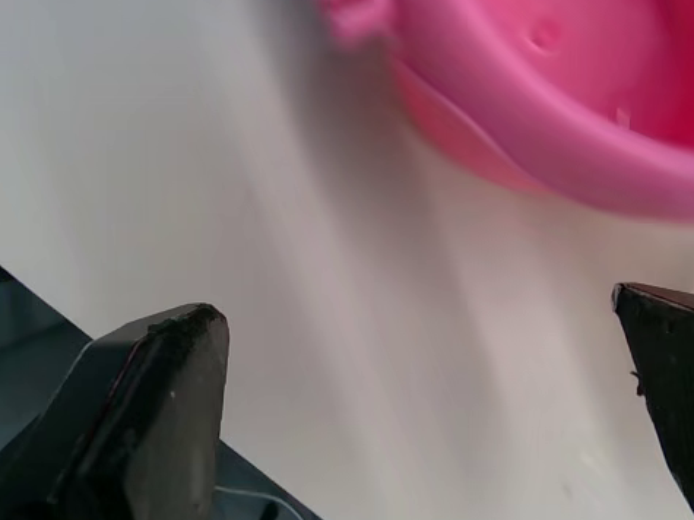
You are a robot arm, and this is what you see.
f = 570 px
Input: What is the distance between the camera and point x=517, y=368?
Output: 16.0 cm.
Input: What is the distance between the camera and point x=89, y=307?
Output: 16.3 cm.
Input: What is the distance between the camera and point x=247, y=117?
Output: 16.4 cm.
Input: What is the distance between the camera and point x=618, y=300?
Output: 9.8 cm.
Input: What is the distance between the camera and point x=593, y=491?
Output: 15.9 cm.
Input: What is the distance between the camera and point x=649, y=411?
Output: 8.9 cm.
